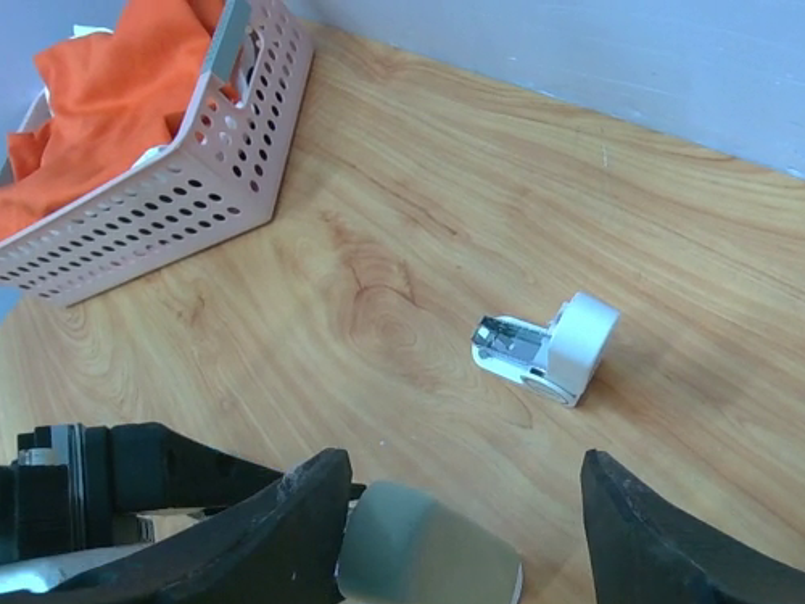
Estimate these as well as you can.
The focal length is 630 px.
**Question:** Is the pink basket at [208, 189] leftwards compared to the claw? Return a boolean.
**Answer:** True

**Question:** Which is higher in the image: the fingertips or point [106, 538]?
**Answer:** The fingertips

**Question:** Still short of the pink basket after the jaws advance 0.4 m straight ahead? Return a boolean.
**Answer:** False

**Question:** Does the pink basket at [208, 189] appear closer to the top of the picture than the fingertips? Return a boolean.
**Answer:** True

